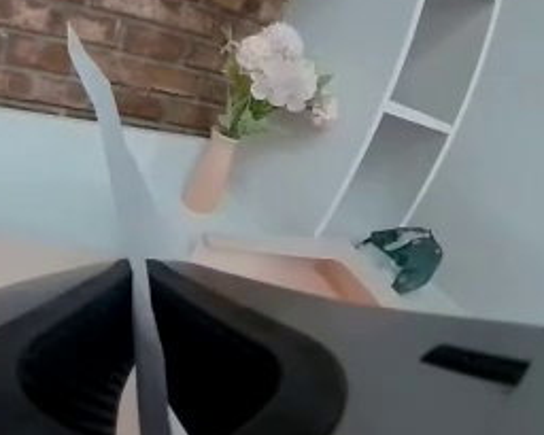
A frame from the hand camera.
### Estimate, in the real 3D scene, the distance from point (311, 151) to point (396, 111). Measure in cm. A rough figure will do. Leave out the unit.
12

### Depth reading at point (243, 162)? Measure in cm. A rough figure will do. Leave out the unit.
57

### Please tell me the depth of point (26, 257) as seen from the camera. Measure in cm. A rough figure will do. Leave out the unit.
27

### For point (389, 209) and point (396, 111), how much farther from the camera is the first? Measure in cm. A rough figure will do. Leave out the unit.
26

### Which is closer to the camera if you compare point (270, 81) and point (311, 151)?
point (270, 81)

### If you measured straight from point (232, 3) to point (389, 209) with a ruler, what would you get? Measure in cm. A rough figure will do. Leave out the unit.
49

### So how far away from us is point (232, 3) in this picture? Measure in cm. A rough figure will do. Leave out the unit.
49

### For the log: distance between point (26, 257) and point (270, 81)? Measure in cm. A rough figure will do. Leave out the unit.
32

